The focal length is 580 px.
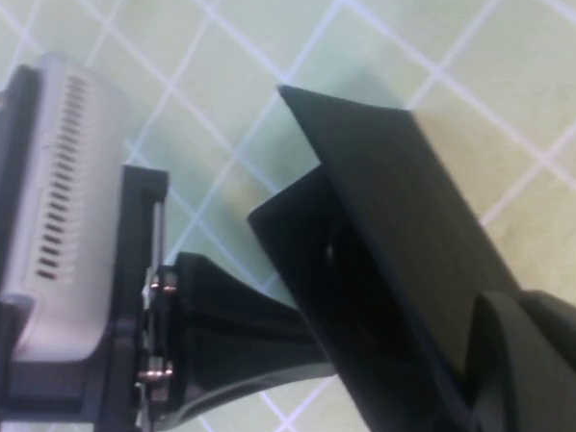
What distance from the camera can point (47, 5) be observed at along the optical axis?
12.24 inches

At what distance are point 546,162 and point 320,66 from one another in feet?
0.304

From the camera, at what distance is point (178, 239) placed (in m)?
0.279

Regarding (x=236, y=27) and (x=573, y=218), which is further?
(x=236, y=27)

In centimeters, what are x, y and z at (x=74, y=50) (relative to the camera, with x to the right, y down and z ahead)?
(-10.9, -8.4, 30.4)

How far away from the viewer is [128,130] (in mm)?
291

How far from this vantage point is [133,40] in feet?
0.925

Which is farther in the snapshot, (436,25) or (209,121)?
(209,121)

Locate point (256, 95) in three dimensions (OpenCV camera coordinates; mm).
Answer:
(-13, -51, 250)

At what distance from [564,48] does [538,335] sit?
0.441ft

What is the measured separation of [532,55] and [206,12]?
0.450 ft

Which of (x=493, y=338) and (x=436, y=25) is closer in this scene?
(x=493, y=338)

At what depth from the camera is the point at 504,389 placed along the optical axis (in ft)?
0.247

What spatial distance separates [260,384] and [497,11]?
0.155m

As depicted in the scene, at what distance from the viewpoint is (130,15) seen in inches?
11.09

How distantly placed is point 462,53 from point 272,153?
3.35 inches

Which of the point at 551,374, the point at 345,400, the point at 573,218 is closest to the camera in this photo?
the point at 551,374

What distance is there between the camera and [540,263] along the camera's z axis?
202mm

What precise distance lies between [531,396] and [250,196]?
19.3 cm

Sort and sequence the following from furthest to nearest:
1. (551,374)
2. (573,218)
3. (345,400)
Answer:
(345,400), (573,218), (551,374)

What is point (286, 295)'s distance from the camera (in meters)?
0.251

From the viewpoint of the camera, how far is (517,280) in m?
0.205

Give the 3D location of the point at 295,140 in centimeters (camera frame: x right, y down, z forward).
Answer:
(0.3, -3.1, 24.3)
